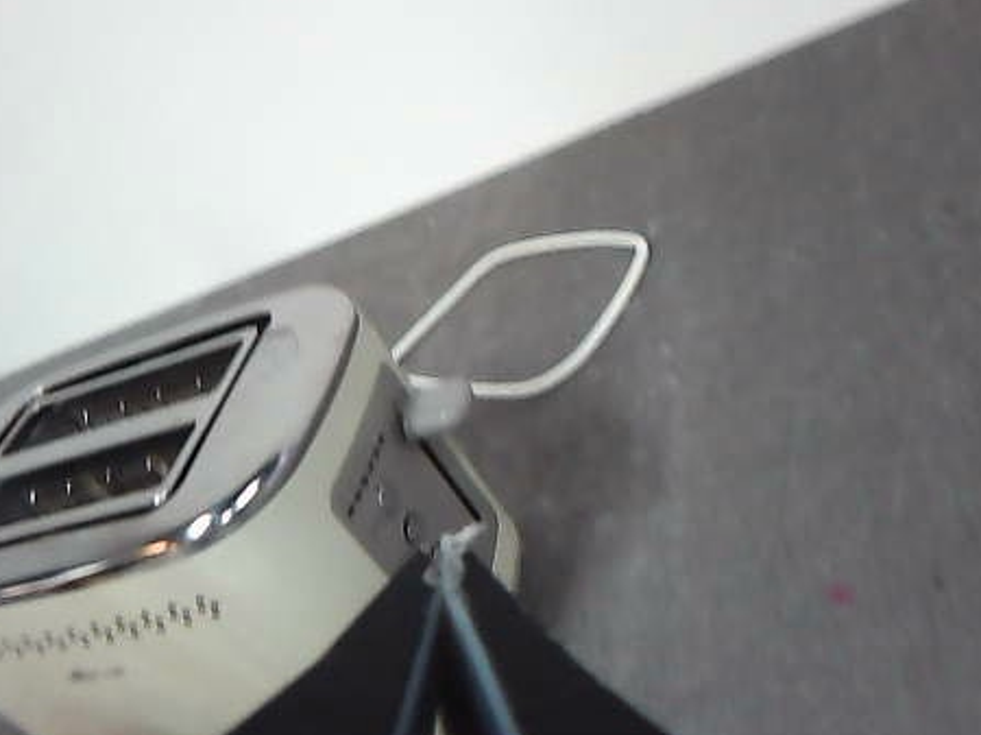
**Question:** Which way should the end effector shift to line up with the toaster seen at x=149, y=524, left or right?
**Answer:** left

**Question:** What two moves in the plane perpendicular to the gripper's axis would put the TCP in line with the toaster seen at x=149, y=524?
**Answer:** Left 0.110 m, then down 0.103 m.

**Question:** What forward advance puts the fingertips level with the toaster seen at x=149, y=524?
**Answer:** Approximately 0.206 m.

